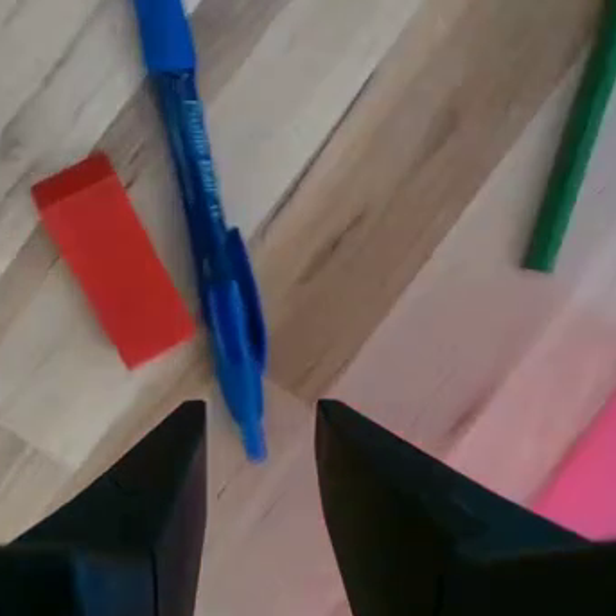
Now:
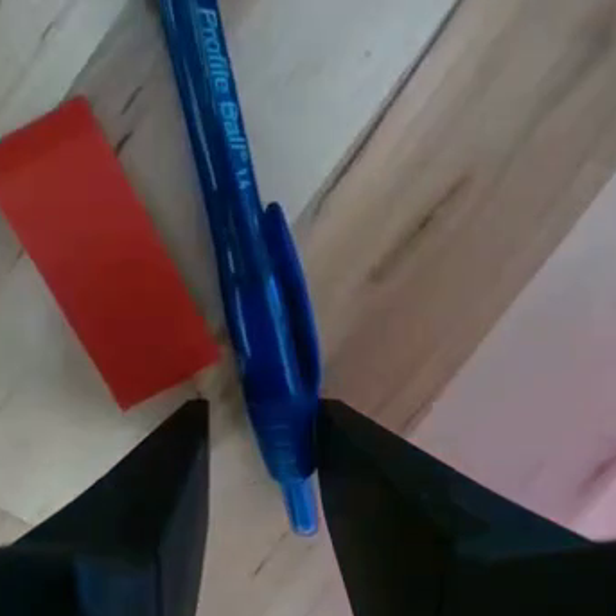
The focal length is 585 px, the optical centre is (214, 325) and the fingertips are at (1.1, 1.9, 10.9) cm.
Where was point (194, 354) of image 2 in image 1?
[180, 330]
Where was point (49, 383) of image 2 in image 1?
[75, 350]
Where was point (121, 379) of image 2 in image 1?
[129, 347]
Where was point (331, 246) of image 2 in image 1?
[273, 258]
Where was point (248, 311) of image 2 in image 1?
[218, 305]
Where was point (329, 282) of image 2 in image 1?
[271, 282]
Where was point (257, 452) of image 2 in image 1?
[223, 402]
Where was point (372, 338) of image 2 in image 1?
[302, 321]
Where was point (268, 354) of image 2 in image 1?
[231, 335]
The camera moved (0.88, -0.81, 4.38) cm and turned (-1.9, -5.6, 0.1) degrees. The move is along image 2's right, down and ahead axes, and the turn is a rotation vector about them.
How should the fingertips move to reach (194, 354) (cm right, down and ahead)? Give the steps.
Match in image 1: (180, 330)
Lens distortion: small
Without the rotation = (180, 330) rotated by (1.9, 5.6, -0.1) degrees = (237, 311)
Shift in x = 237 - 194 = 43 px
Pixels from centre = 237 - 214 = 23 px
Depth = (focal length * move right - pixels from centre * move ahead) / shift = (585 * 0.88 - 23 * 4.38) / 43 = (514.8 - 100.74) / 43 = 414.06 / 43 = 9.6 cm
Right of the camera = (x - centre x) * depth / focal length = (194 - 214) * 9.6 / 585 = -0.3 cm
Down from the camera = (y - centre y) * depth / focal length = (354 - 325) * 9.6 / 585 = 0.5 cm
From the fingertips = (right, down, depth) - fingertips = (-0.3, 0.5, 9.6) - (1.1, 1.9, 10.9) = (-1.4, -1.4, -1.3) cm
Is that point where the fingertips would close? maybe
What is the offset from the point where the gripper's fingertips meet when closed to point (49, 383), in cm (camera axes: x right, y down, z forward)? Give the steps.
Match in image 1: (75, 350)
Lens distortion: small
Without the rotation = (75, 350) rotated by (1.9, 5.6, -0.1) degrees = (134, 330)
Shift in x = 134 - 49 = 85 px
Pixels from centre = 134 - 214 = -80 px
Depth = (focal length * move right - pixels from centre * move ahead) / shift = (585 * 0.88 - (-80) * 4.38) / 85 = (514.8 - (-350.4)) / 85 = 865.2 / 85 = 10.2 cm
Right of the camera = (x - centre x) * depth / focal length = (49 - 214) * 10.2 / 585 = -2.9 cm
Down from the camera = (y - centre y) * depth / focal length = (383 - 325) * 10.2 / 585 = 1.0 cm
From the fingertips = (right, down, depth) - fingertips = (-2.9, 1.0, 10.2) - (1.1, 1.9, 10.9) = (-4.0, -0.9, -0.7) cm
Is that point where the fingertips would close? maybe
